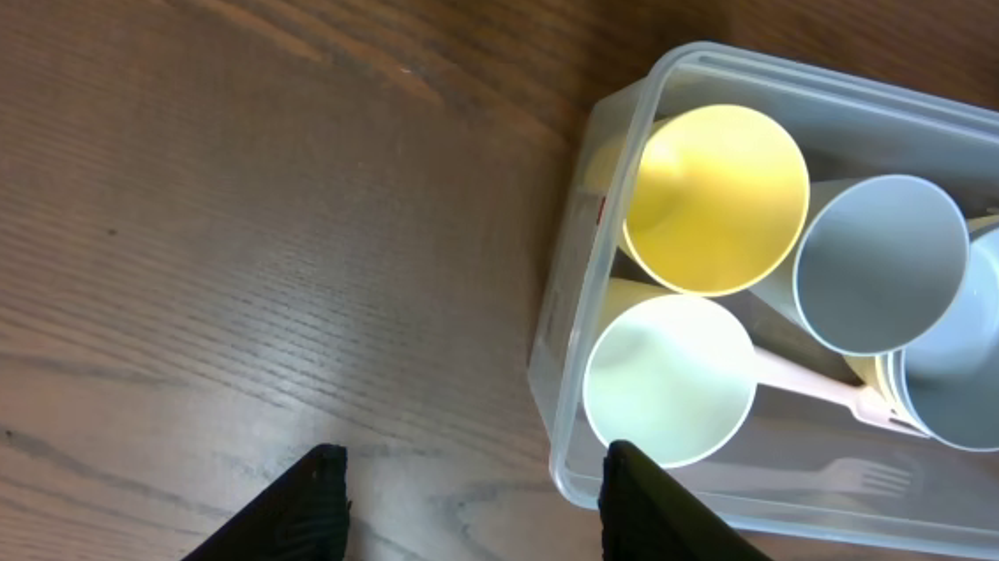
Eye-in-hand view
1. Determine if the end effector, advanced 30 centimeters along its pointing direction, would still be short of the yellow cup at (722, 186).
no
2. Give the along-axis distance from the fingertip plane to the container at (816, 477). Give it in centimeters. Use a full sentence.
The along-axis distance from the fingertips to the container at (816, 477) works out to 19.6 centimeters.
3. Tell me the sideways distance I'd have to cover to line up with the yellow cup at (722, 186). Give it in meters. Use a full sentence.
The lateral shift required before the jaws line up with the yellow cup at (722, 186) is 0.123 meters right.
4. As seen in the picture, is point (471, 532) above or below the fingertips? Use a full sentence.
In the picture, point (471, 532) is below the fingertips.
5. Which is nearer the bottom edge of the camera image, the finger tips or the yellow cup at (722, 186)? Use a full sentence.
The finger tips are closer to the bottom edge than the yellow cup at (722, 186).
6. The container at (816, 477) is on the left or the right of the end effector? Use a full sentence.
Compared with the jaws, the container at (816, 477) is off to the right.
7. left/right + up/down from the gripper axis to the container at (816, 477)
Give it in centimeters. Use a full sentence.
Aligning the claw with the container at (816, 477) in the tool frame takes 22.5 centimeters right and 20.5 centimeters down.
